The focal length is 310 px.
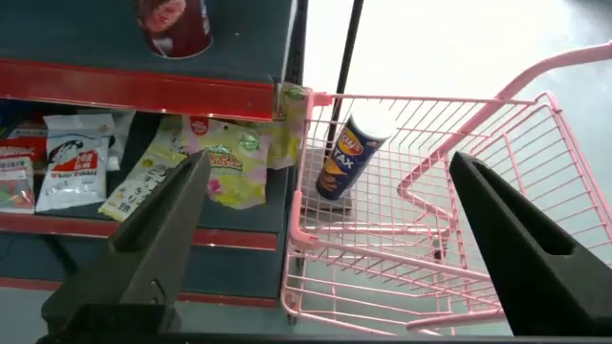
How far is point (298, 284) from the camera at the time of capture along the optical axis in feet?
3.48

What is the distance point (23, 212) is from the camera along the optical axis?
2.108ft

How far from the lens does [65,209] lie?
2.129 ft

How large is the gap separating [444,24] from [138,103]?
2.38 m

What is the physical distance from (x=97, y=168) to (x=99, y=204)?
7.6 centimetres

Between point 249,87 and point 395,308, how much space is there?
1.04m

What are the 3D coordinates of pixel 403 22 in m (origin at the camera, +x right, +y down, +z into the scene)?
(0.672, -1.014, 2.115)

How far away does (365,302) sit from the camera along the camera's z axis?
3.577 ft

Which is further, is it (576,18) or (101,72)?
(576,18)

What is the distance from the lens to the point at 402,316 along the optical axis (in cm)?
108.3

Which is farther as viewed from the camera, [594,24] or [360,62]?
[594,24]

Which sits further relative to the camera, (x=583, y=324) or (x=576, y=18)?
(x=576, y=18)

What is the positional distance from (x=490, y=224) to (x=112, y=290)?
0.333 feet

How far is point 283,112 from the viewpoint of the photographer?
0.64 metres

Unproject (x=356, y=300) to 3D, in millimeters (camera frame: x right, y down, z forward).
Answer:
(183, 446, 1092)

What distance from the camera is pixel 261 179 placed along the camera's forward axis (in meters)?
0.61

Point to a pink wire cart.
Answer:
(431, 238)

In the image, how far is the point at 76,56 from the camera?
0.30m
